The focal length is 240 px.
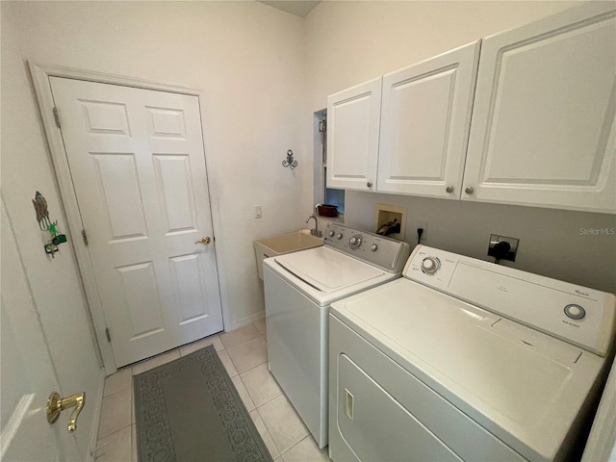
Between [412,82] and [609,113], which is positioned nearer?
[609,113]

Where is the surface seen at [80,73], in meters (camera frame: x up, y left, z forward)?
(0.95, 1.38, 1.47)

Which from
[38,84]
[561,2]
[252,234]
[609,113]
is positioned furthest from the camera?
[252,234]

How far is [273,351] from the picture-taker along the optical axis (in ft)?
5.65

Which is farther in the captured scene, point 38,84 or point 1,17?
point 38,84

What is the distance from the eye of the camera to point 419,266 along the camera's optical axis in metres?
1.31

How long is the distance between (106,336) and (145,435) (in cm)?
79

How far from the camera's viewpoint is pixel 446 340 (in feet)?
2.89

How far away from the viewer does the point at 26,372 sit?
1.77ft

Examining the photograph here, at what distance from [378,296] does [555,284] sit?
66 centimetres

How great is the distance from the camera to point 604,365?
75 centimetres

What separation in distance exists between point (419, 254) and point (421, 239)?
0.88ft

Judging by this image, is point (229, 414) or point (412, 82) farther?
point (229, 414)

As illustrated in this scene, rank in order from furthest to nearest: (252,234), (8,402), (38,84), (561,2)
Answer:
(252,234) > (38,84) > (561,2) > (8,402)

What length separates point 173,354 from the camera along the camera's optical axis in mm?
2080

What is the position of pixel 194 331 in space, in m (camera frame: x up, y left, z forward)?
(-0.92, 1.03, 2.20)

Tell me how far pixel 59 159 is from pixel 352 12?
7.19 feet

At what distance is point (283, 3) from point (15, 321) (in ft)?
8.48

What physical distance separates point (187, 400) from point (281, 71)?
2.73 metres

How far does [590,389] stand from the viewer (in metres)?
0.67

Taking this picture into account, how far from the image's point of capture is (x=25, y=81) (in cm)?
130

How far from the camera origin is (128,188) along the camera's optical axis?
1722 millimetres

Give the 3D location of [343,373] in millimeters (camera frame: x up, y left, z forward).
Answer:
(-640, -157, 1083)
